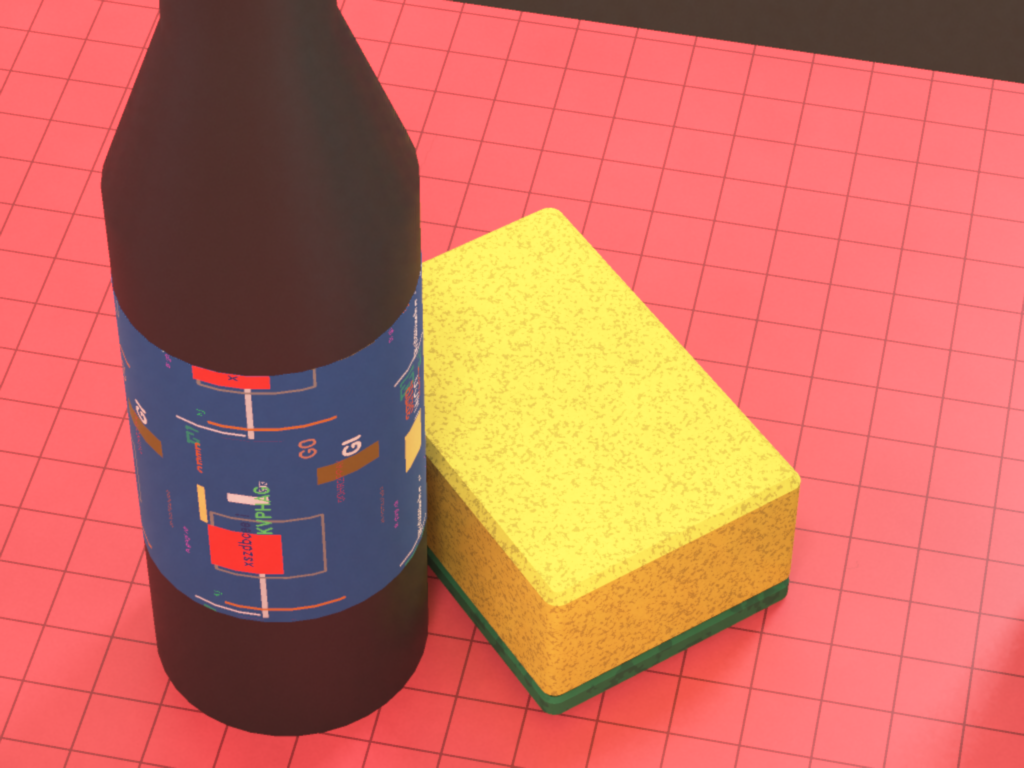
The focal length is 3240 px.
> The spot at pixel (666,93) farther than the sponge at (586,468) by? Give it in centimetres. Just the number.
13.8
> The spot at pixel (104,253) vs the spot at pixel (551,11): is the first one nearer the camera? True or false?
true
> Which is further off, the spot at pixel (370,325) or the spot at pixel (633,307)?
spot at pixel (633,307)
